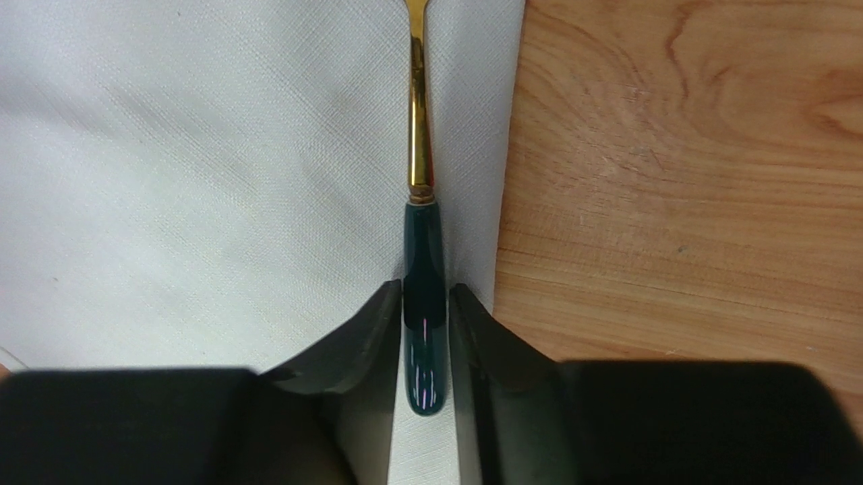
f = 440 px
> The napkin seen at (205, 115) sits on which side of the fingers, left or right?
left
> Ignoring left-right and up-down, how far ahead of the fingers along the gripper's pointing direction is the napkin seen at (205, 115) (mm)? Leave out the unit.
38
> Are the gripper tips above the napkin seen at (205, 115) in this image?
no
